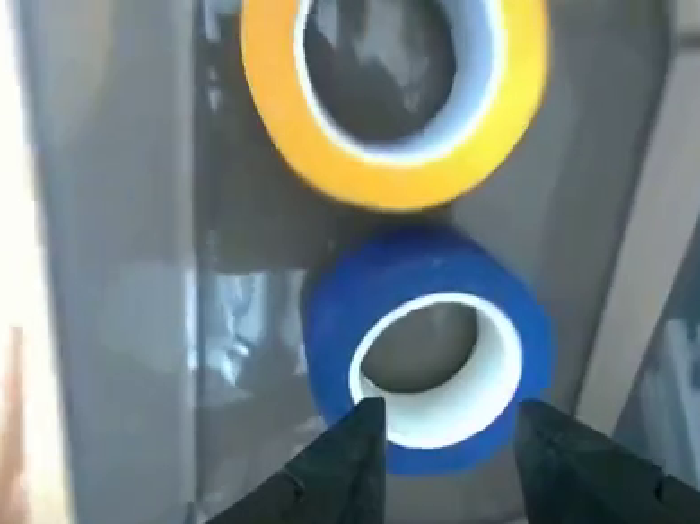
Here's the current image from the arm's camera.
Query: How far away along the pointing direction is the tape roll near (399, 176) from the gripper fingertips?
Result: 1.2in
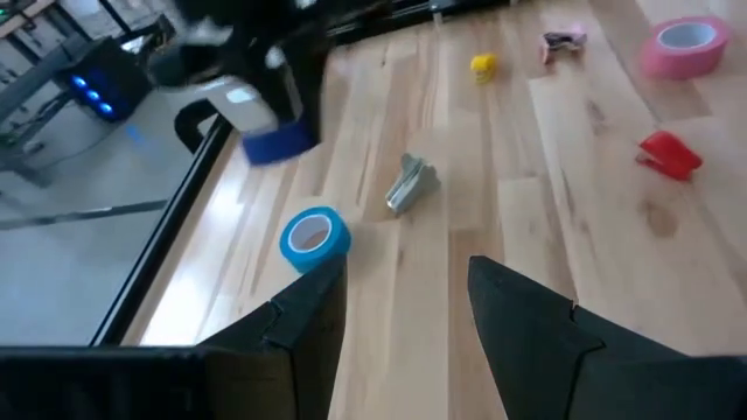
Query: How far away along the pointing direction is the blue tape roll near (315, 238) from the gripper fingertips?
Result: 8.5in
